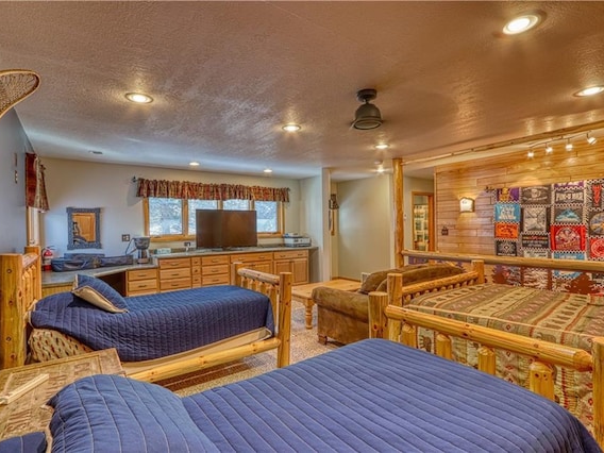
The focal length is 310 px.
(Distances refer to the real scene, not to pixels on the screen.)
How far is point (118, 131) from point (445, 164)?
526 centimetres

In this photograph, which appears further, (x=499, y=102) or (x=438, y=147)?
(x=438, y=147)

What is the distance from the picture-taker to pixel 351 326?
10.5 feet

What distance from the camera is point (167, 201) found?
561 cm

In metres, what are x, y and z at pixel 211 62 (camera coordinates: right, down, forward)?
(-0.57, -1.03, 1.94)

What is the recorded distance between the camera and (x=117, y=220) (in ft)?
16.6

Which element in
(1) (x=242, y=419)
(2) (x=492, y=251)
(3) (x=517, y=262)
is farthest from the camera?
(2) (x=492, y=251)

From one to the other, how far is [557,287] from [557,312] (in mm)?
2593

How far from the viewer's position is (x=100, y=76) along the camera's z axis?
6.78 feet

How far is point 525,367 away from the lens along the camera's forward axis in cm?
199

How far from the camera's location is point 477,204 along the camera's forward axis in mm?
5523

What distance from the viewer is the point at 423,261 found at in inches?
178

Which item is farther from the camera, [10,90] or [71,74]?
[71,74]

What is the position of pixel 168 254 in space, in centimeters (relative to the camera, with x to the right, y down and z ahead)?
(-218, 46, 504)

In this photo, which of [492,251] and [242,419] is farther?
[492,251]

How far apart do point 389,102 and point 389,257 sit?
449cm

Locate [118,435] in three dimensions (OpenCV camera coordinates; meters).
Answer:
(-0.45, 0.52, 0.76)

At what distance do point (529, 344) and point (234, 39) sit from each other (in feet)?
6.76

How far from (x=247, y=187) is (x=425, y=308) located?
4587 mm

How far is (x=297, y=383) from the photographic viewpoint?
1378 mm

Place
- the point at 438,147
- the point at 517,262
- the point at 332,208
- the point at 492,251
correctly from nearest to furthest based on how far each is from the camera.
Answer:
the point at 517,262
the point at 438,147
the point at 492,251
the point at 332,208

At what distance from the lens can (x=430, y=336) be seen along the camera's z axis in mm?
2690

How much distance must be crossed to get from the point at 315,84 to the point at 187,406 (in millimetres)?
2135
